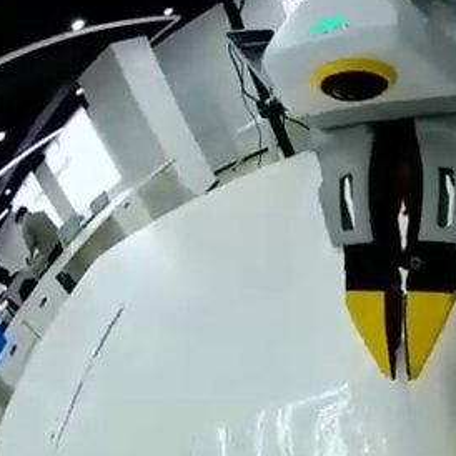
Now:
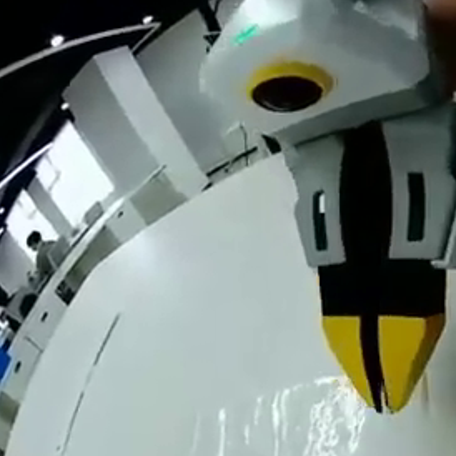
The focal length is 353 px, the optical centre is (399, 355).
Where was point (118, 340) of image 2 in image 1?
[121, 333]
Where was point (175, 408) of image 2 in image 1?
[178, 406]
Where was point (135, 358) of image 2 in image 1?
[138, 352]
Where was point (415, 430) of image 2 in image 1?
[419, 438]
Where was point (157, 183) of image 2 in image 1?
[165, 177]
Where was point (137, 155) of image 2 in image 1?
[147, 147]
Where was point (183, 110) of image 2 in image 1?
[196, 106]
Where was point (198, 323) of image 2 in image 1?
[204, 322]
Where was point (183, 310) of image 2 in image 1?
[189, 307]
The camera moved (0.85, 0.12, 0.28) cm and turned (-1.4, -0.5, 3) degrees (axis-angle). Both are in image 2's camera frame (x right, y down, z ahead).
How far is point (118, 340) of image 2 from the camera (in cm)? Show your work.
In image 1: (121, 333)
Lens distortion: too large to triangulate
Depth ~ 43.3 cm
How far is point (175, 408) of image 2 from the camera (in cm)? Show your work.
In image 1: (178, 406)
Lens distortion: too large to triangulate
Depth ~ 28.9 cm
